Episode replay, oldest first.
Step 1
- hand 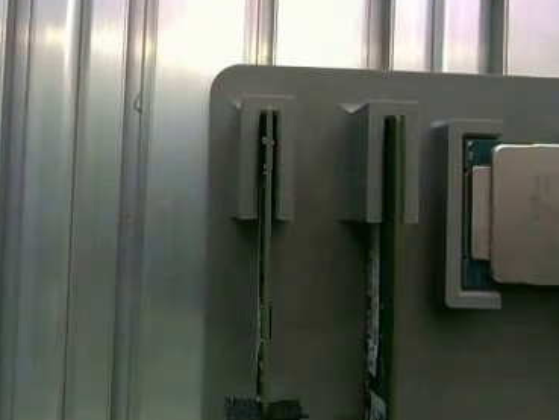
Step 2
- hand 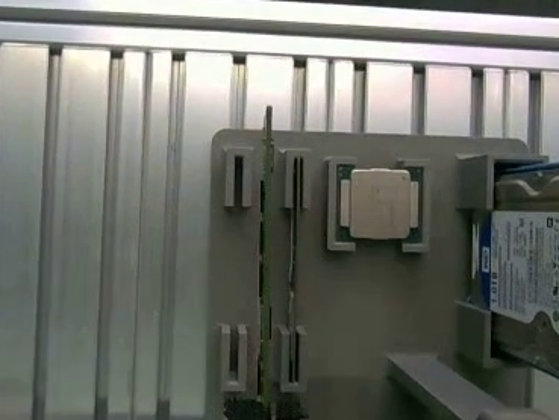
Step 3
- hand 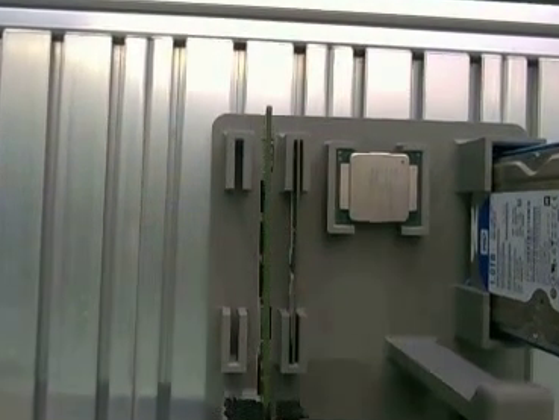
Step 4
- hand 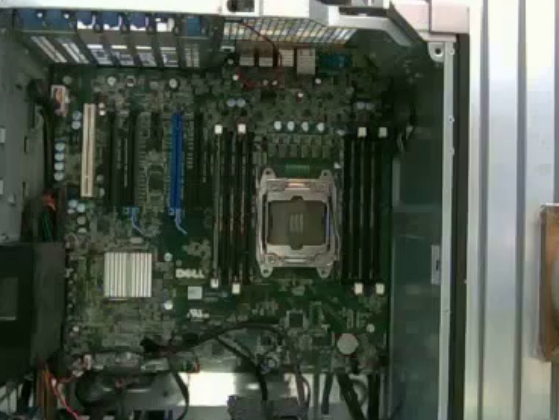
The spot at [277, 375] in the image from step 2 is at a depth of 37.1 cm.
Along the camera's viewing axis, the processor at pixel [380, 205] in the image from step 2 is 37.8 cm out.
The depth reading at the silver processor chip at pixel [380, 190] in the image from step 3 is 38.1 cm.
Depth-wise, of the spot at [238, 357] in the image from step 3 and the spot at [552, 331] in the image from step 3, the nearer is the spot at [552, 331] in the image from step 3.
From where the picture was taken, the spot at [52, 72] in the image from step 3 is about 37.7 cm away.
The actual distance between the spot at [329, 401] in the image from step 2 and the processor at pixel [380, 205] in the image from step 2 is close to 12.8 cm.
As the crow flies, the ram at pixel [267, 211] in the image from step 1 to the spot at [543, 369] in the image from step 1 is 10.8 cm.
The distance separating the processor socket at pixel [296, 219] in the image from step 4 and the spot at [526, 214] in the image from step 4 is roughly 8.8 cm.
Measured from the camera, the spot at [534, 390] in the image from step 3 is 26.4 cm away.
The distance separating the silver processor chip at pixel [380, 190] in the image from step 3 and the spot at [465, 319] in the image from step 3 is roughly 9.8 cm.
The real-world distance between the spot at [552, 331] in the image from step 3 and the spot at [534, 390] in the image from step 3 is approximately 5.2 cm.
